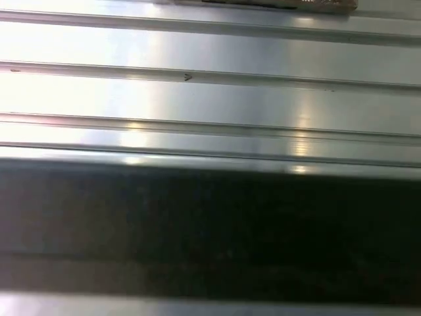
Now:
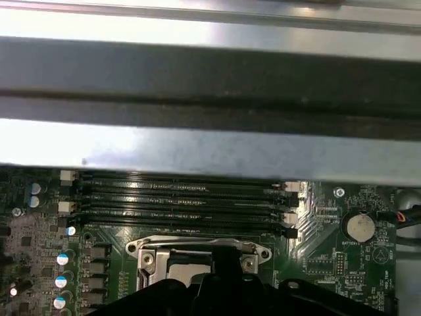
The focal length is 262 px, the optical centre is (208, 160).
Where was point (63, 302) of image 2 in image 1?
out of view
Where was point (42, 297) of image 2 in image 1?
out of view
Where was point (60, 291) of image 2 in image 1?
out of view
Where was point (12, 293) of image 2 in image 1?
out of view
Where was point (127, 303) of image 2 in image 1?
out of view
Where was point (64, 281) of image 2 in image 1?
out of view
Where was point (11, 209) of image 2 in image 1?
out of view
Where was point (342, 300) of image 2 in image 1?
out of view
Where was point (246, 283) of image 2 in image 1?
out of view
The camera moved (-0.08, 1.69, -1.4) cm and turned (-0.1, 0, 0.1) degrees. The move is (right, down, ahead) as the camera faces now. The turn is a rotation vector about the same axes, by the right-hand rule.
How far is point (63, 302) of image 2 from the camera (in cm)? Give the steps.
In image 1: out of view, so can't triangulate
Estimated depth ≈ 17.2 cm
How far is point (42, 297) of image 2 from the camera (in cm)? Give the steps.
In image 1: out of view, so can't triangulate
Estimated depth ≈ 17.9 cm
